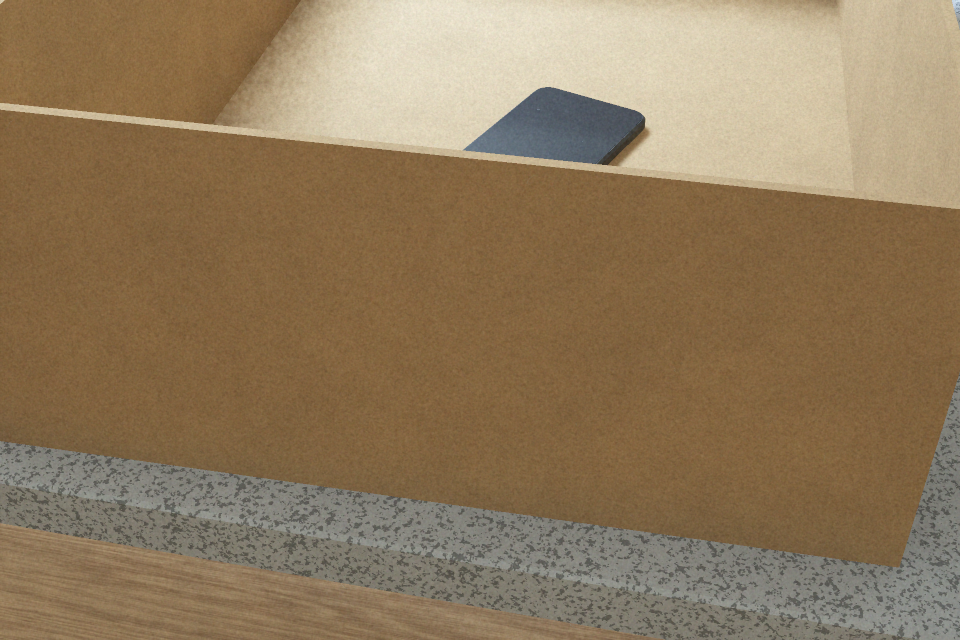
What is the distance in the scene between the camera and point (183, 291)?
50.4 cm

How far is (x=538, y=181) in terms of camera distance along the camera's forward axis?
44.5 cm

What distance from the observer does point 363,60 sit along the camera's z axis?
0.875 m

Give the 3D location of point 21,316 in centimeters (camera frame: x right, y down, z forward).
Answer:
(-18.8, -0.1, 52.8)

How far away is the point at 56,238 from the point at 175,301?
2.01 inches

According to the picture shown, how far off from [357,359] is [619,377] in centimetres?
10.3

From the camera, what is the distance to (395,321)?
0.494 metres

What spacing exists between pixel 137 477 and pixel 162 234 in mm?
126

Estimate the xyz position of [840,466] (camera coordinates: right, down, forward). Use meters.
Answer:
(0.139, 0.056, 0.497)

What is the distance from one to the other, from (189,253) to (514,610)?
198mm

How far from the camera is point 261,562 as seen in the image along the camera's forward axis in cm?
55.3

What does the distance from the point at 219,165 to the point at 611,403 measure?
0.173m

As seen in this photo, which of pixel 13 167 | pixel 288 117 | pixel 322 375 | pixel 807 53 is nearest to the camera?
pixel 13 167

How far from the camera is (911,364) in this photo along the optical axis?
18.22 inches

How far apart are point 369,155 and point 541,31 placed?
1.619 ft

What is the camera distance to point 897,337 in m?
0.457

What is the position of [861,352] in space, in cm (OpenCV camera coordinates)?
(13.7, 1.2, 46.3)

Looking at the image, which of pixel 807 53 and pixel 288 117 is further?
pixel 807 53

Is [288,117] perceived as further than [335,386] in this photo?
Yes

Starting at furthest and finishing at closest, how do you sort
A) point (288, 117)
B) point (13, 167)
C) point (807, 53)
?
point (807, 53) → point (288, 117) → point (13, 167)

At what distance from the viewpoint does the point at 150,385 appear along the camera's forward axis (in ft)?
1.766

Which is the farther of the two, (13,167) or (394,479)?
(394,479)

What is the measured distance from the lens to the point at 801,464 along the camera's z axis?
0.500m
